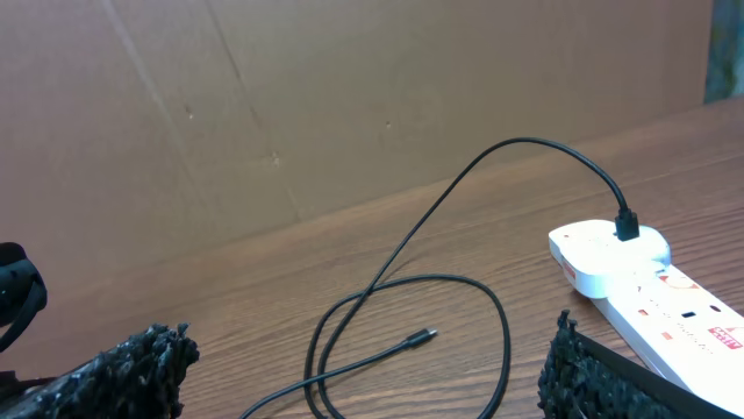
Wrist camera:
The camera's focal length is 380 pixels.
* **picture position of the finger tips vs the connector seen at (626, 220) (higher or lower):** lower
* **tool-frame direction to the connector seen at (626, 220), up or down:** down
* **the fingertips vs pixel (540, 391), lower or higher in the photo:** higher
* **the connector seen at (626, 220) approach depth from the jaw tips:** 0.177 m
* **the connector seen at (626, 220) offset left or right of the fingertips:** right by 0.189 m
